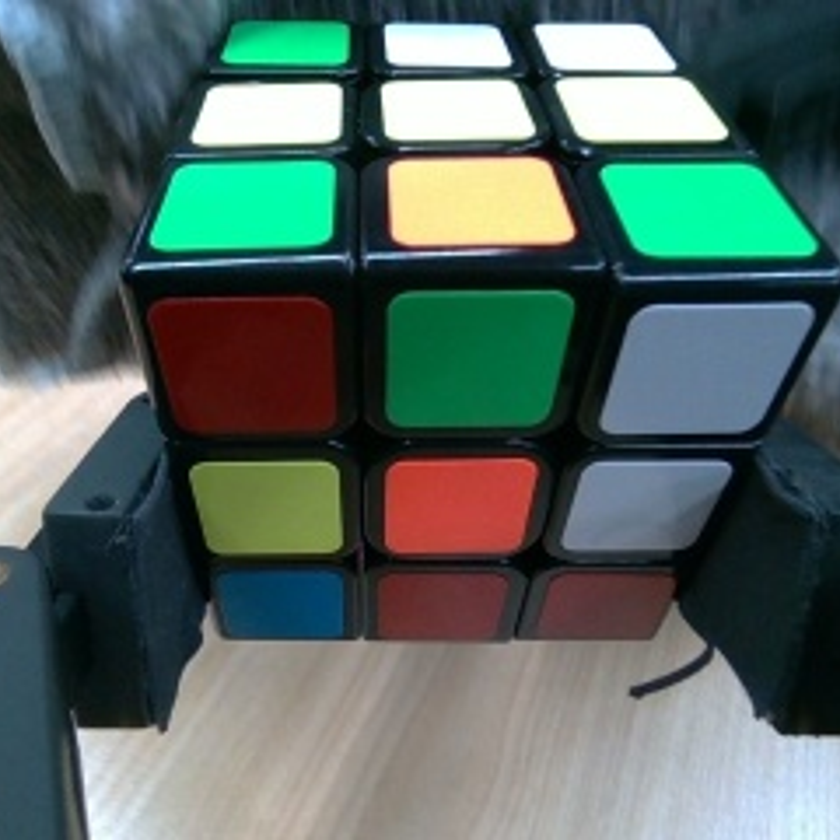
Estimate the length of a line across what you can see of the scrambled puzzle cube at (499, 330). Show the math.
Real size ≈ 6.1 cm
Opposite edges: (134, 330), (820, 330)
Size in the image = 820 - 134 = 686 px
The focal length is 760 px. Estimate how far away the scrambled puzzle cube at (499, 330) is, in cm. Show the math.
Depth = focal length * real size / size in the image = 760 * 6.1 / 686 = 6.8 cm
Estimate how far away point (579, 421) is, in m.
0.075
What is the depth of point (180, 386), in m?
0.072
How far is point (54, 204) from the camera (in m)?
0.124
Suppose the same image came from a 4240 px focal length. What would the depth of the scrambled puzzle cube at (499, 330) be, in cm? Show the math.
Depth = focal length * real size / size in the image = 4240 * 6.1 / 686 = 37.7 cm
